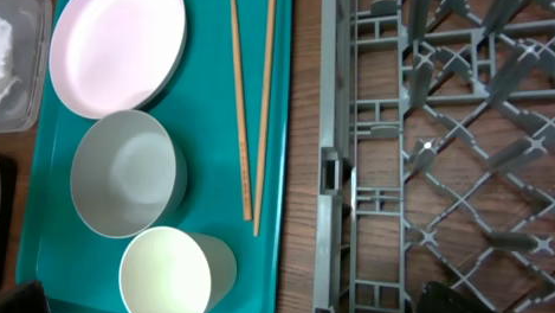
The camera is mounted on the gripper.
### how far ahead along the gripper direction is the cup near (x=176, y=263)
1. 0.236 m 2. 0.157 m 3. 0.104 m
2

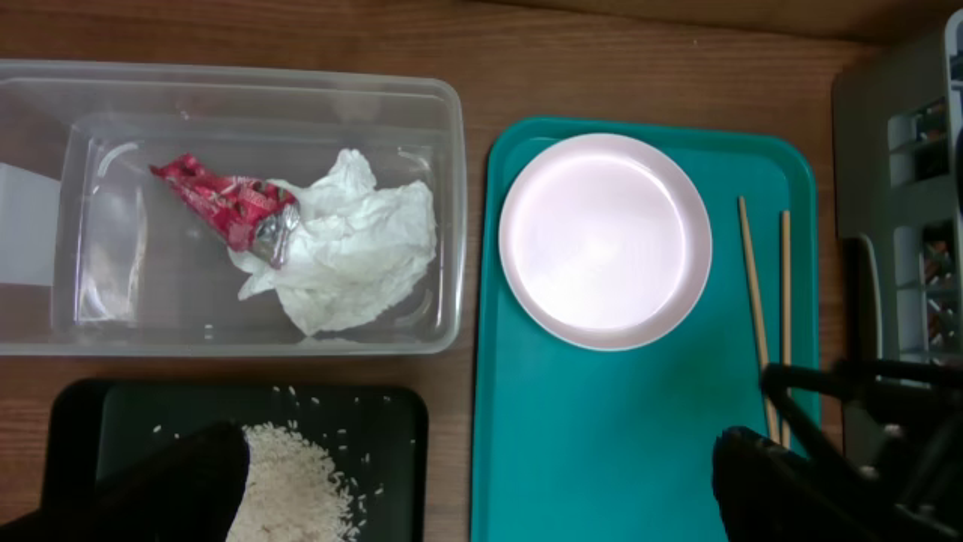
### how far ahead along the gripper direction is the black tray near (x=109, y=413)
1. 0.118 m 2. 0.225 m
2

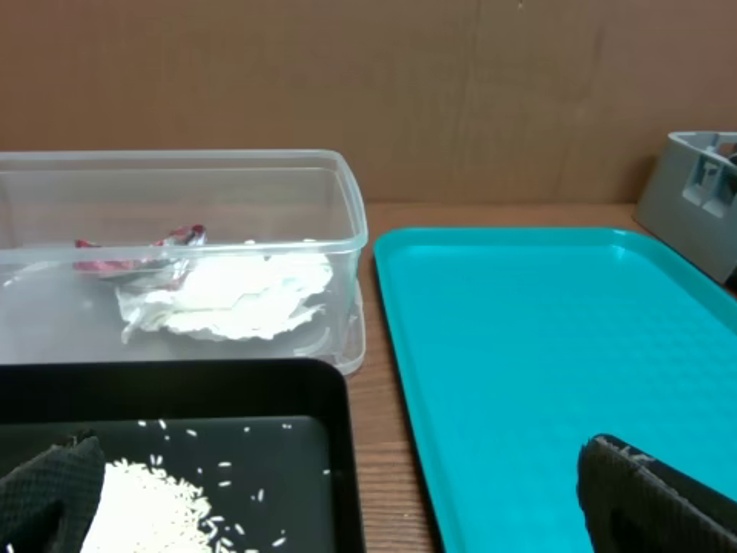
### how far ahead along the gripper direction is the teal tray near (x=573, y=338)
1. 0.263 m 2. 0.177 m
1

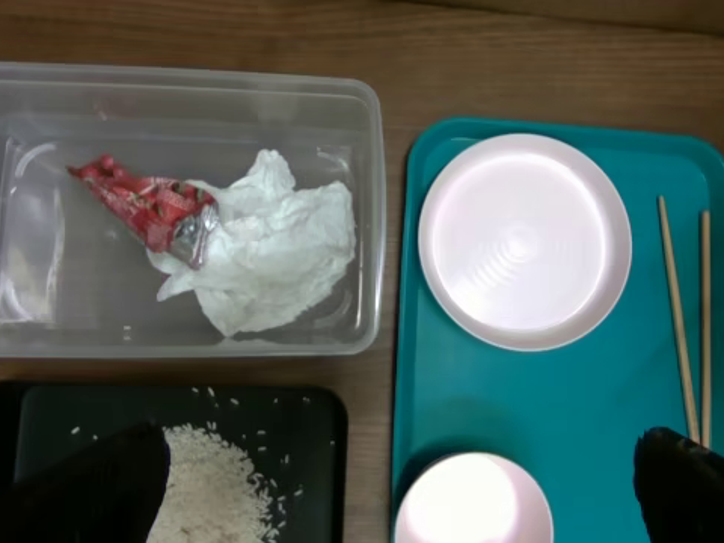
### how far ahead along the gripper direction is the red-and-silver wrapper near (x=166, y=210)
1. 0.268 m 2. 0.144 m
1

